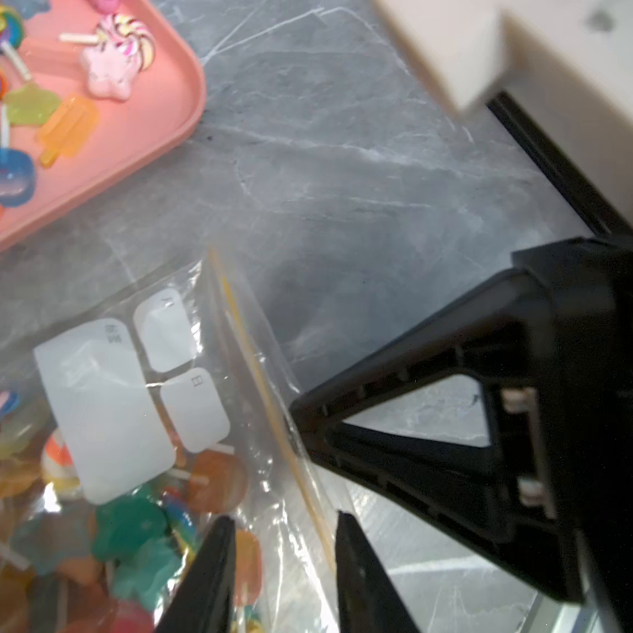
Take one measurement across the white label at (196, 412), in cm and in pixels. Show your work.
Actual size ≈ 2.9 cm
Opposite edges: (180, 375), (211, 445)
Apparent size = √((211 - 180)² + (445 - 375)²) = 77 px
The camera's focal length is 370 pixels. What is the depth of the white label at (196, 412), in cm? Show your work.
Depth = focal length · actual size / apparent size = 370 · 2.9 / 77 = 13.9 cm
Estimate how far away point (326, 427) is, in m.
0.123
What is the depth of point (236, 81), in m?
0.199
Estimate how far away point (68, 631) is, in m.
0.101
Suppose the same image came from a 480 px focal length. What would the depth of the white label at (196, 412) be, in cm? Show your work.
Depth = focal length · actual size / apparent size = 480 · 2.9 / 77 = 18.1 cm
